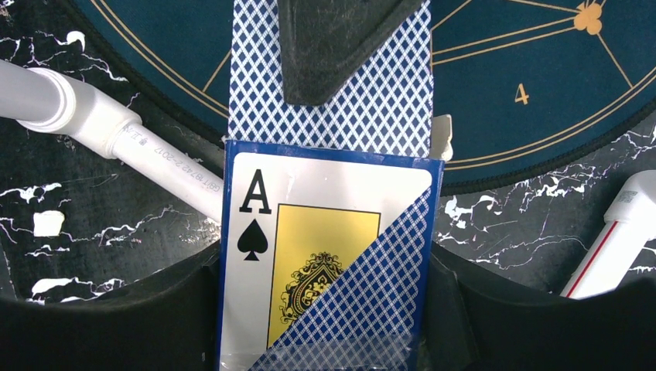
(1) Which one's further back, the surface at (172,108) or the surface at (466,329)?
Solution: surface at (172,108)
(2) Checking: how far is the surface at (191,26) from my camera right now, in mm? Just the number.
Solution: 221
(3) So how far away from us is the surface at (338,347) in this picture, in mm? Just the number.
Solution: 103
(4) Of the surface at (80,83) and the surface at (434,287), which has the smaller depth?
Solution: surface at (434,287)
(5) From this vantage point, how far off is the surface at (261,284), in mm? Just the number.
Solution: 101
